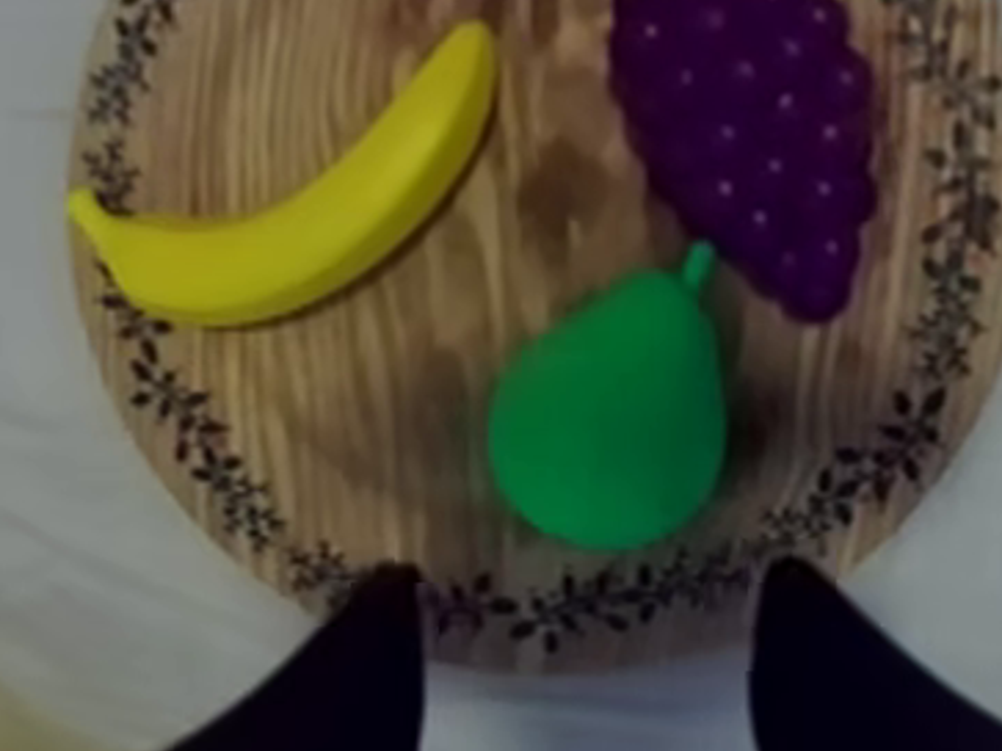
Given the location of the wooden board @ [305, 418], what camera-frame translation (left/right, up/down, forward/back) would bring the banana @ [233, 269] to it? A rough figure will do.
1 cm to the right; 5 cm down; 4 cm forward
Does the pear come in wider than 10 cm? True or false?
false
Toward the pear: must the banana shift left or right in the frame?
right
